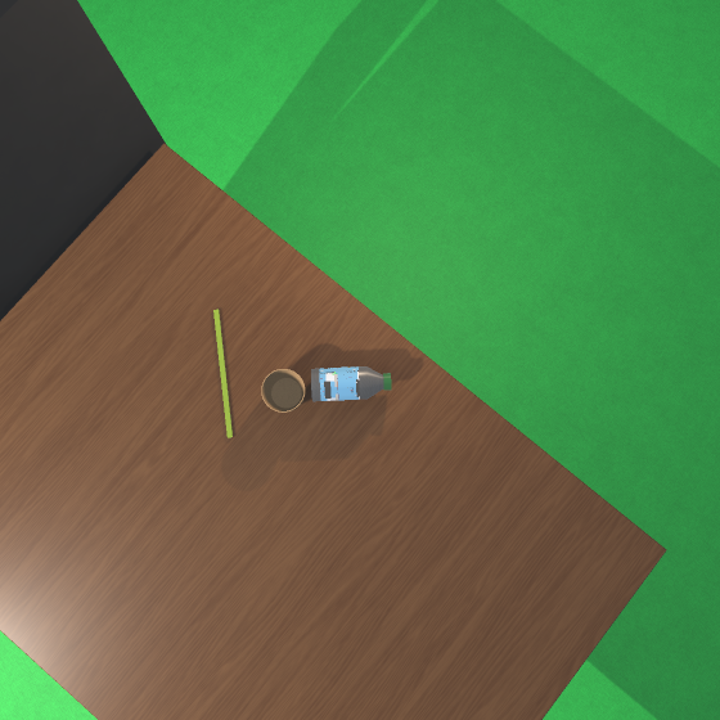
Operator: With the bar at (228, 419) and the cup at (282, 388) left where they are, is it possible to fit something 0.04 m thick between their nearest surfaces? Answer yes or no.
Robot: yes
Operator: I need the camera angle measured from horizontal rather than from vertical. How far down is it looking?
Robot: 82°
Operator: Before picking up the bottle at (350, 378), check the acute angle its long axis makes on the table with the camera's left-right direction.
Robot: 3°
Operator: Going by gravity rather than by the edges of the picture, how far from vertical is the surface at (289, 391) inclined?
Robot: 90°
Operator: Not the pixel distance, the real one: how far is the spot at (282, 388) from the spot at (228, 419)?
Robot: 0.11 m
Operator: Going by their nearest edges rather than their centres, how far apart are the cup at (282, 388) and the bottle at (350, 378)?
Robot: 0.01 m
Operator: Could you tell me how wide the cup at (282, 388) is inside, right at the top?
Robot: 0.07 m
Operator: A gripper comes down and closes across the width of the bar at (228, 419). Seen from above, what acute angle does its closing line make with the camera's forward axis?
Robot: 82°
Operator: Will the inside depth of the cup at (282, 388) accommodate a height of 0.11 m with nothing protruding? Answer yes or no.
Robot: no
